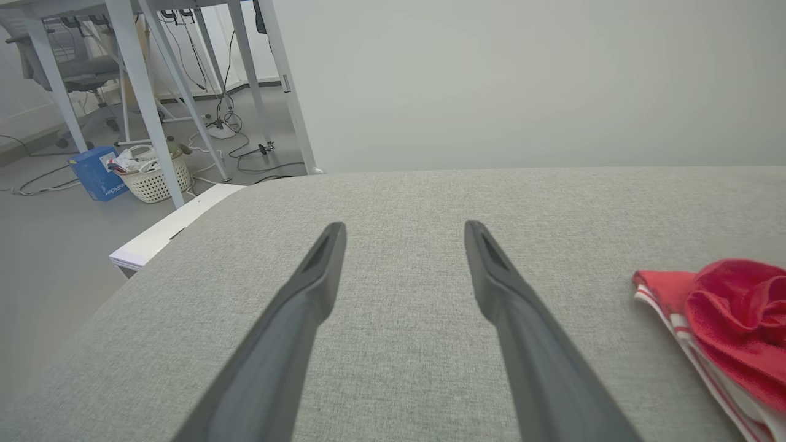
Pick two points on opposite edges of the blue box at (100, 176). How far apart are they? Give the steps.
True span ≈ 23.5 cm
Opposite edges: (89, 150), (110, 199)
Apparent span = √((110 - 89)² + (199 - 150)²) = 53 px
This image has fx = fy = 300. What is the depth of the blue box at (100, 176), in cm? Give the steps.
Depth = focal length × true span / apparent span = 300 × 23.5 / 53 = 133.0 cm
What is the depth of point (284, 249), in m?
0.299
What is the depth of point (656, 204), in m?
0.291
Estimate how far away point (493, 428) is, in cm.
15.7
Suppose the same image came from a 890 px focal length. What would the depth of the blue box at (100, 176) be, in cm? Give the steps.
Depth = focal length × true span / apparent span = 890 × 23.5 / 53 = 394.6 cm
